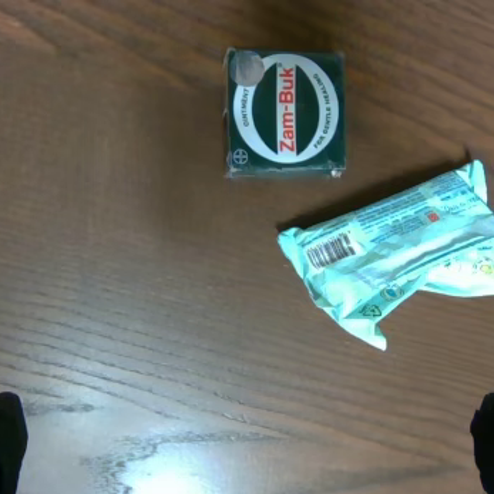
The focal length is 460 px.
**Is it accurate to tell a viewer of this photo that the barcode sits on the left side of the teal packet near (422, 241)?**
yes

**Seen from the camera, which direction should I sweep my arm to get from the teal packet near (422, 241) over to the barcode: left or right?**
left

